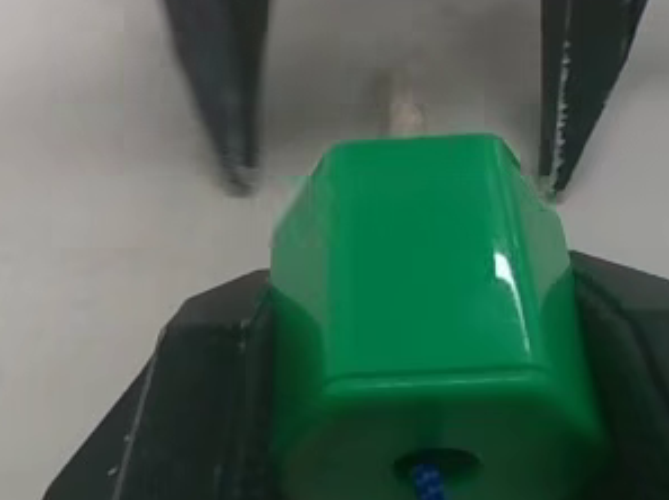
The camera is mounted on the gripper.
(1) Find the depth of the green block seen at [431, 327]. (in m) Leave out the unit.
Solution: 0.075
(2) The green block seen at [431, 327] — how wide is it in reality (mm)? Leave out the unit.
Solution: 28
